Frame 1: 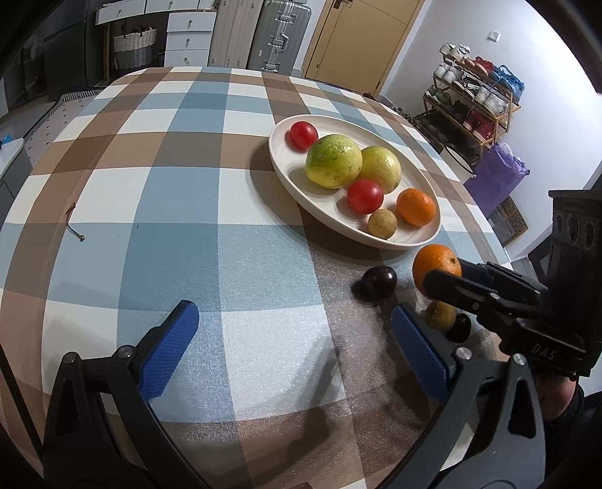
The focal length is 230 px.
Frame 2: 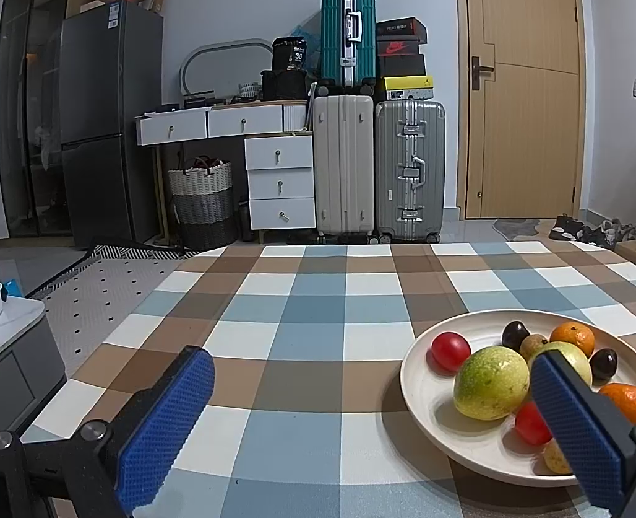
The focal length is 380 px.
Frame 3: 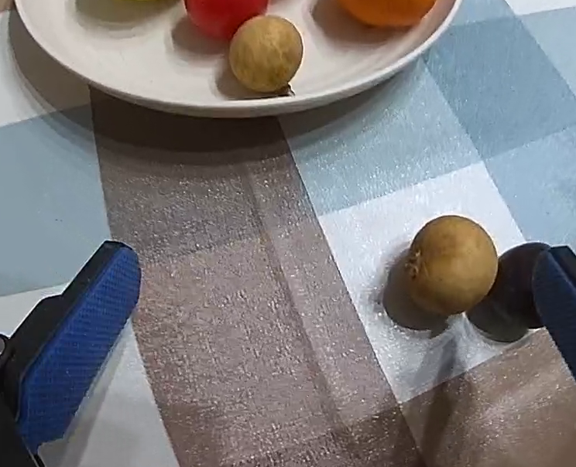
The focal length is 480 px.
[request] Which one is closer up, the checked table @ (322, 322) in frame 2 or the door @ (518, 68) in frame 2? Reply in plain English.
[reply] Looks like the checked table.
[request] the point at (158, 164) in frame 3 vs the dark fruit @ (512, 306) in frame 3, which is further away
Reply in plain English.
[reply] The point at (158, 164) in frame 3 is deeper.
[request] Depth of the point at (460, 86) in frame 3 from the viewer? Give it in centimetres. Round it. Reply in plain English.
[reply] I'd estimate 17 centimetres.
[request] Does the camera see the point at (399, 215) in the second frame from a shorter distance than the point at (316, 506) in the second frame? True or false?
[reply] False
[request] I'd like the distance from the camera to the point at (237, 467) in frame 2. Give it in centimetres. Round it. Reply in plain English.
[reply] I'd estimate 20 centimetres.
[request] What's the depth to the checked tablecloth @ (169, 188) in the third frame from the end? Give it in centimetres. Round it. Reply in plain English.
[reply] I'd say 16 centimetres.
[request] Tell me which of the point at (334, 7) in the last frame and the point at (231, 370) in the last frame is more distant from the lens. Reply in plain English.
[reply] The point at (334, 7) in the last frame is more distant.
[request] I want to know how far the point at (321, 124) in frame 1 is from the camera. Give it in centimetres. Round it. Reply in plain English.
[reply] Somewhere near 26 centimetres.
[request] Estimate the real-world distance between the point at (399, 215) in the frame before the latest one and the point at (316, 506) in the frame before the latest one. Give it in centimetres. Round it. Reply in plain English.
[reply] Straight line: 173 centimetres.
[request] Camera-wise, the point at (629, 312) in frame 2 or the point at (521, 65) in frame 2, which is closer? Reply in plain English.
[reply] The point at (629, 312) in frame 2, it seems.
